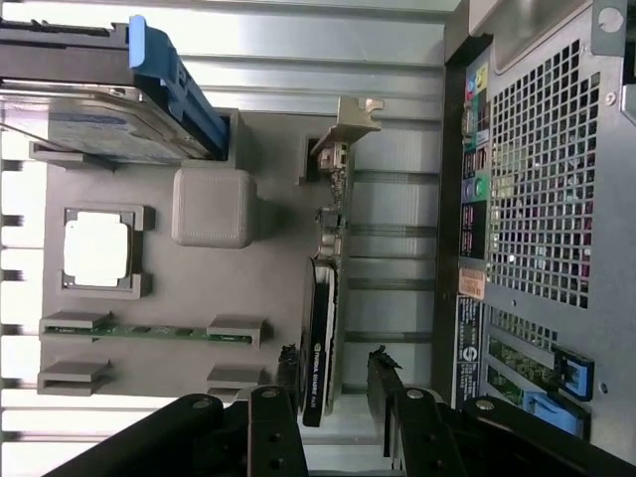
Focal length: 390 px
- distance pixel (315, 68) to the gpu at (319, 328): 18.9 centimeters
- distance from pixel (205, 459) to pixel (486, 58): 26.0 centimeters
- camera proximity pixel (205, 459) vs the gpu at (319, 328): Pixel (205, 459)
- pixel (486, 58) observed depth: 24.1 centimeters
